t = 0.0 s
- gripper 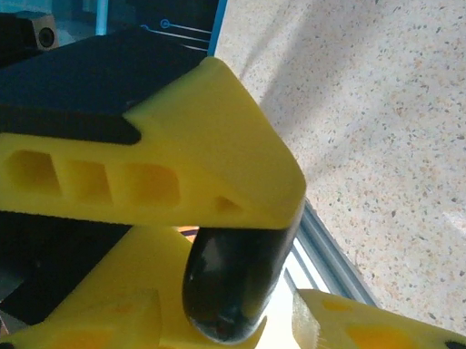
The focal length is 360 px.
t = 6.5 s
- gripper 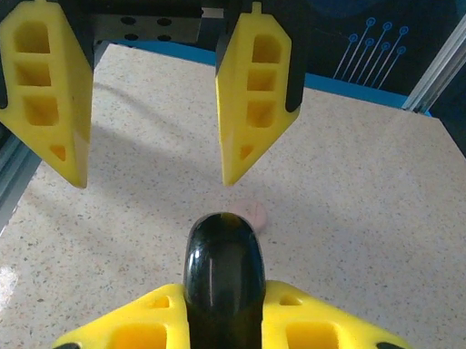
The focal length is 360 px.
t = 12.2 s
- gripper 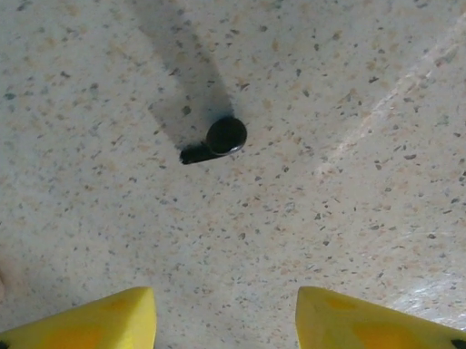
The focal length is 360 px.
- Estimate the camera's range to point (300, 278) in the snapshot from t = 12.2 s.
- About 18.8 centimetres
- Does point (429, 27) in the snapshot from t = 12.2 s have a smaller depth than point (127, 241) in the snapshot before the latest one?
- Yes
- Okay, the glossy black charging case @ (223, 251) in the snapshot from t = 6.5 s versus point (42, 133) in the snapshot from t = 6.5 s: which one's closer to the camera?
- The glossy black charging case @ (223, 251) in the snapshot from t = 6.5 s
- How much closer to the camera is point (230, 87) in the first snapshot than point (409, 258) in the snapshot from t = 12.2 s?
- 8.7 centimetres
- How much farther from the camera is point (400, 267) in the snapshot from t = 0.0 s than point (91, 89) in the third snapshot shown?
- 12.7 centimetres
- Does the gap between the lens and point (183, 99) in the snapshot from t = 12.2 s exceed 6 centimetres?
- Yes
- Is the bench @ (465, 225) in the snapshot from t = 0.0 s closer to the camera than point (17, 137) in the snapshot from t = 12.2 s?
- No
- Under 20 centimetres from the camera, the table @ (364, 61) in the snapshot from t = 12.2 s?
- Yes
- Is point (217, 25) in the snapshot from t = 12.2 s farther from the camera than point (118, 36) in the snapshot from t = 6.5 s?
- No
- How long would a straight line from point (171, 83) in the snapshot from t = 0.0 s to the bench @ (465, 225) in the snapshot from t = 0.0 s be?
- About 22.1 centimetres
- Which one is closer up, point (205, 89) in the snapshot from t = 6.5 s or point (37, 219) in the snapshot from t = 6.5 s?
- Point (37, 219) in the snapshot from t = 6.5 s
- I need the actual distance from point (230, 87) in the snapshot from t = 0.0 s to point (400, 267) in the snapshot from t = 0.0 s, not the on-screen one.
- About 23.5 centimetres
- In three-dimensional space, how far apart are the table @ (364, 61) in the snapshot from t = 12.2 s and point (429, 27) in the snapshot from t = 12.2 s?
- About 2.0 centimetres
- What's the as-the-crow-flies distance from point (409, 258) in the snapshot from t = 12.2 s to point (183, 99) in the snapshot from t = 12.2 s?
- About 12.7 centimetres
